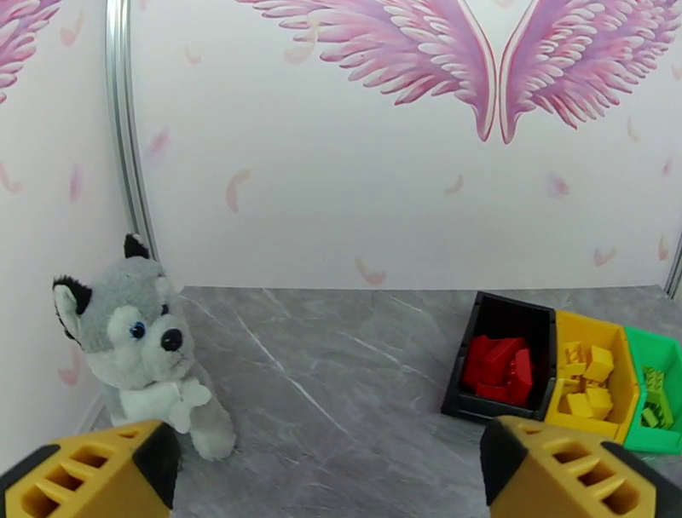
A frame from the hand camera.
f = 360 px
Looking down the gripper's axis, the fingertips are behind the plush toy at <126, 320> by 0.138 meters.
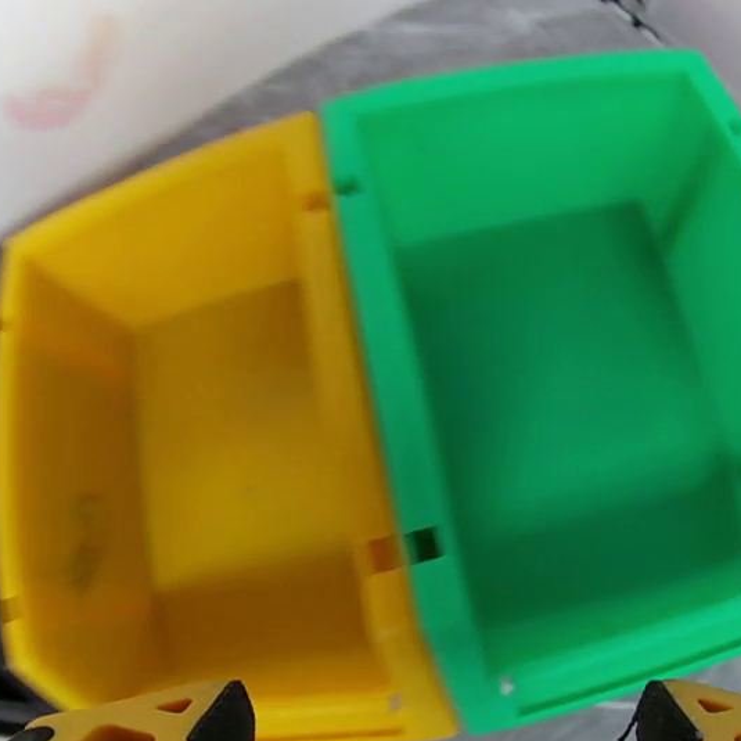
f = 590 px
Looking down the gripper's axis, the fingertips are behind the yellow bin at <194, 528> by 0.106 meters.
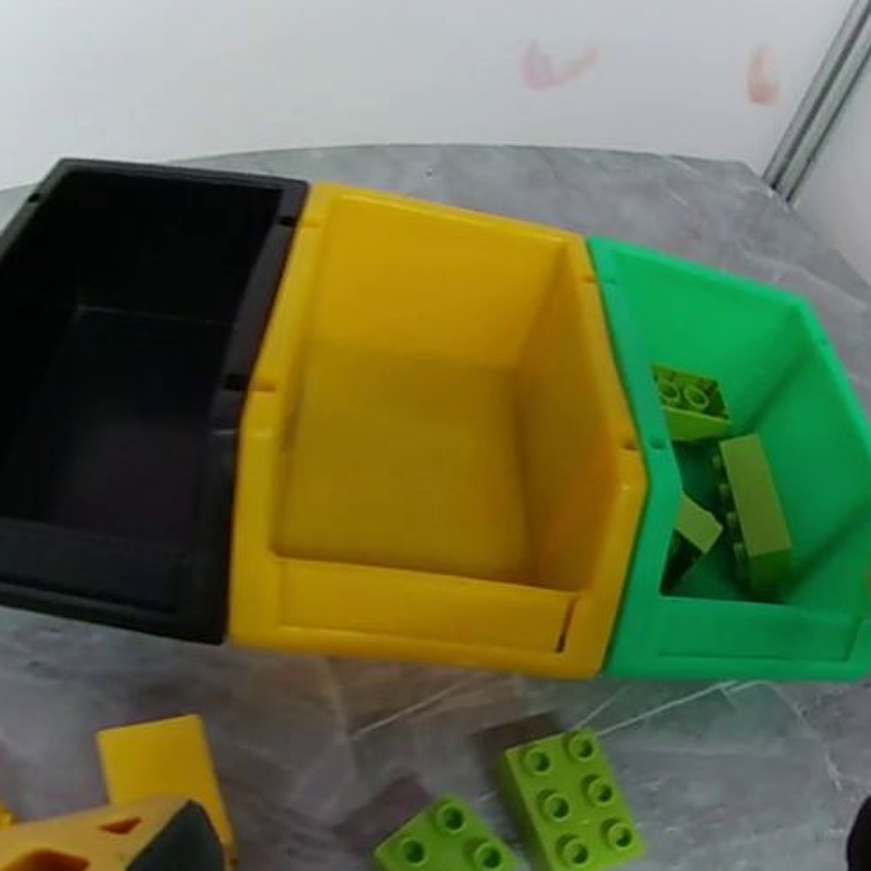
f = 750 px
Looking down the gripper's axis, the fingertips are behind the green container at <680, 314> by 0.280 meters.
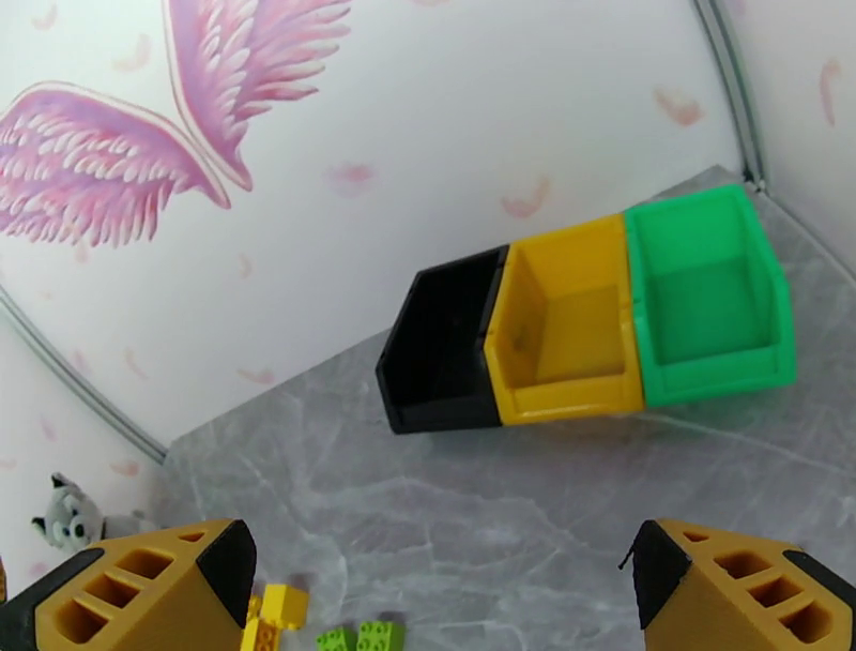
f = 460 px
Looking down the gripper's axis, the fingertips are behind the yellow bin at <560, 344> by 0.314 meters.
